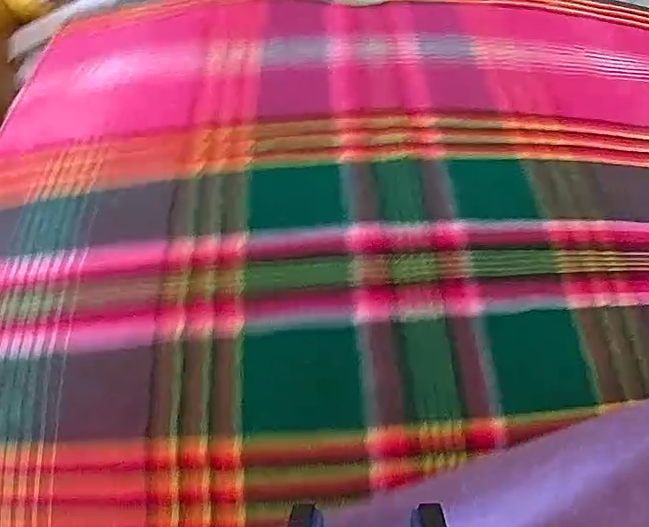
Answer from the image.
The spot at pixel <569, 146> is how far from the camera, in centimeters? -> 22.8 cm
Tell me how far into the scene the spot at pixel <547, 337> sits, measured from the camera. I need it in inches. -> 6.7 in
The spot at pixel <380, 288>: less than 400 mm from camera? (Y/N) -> Y
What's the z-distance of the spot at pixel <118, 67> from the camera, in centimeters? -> 27.2 cm
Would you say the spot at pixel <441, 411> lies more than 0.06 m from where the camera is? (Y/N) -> Y
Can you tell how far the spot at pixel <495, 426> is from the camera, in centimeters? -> 15.4 cm
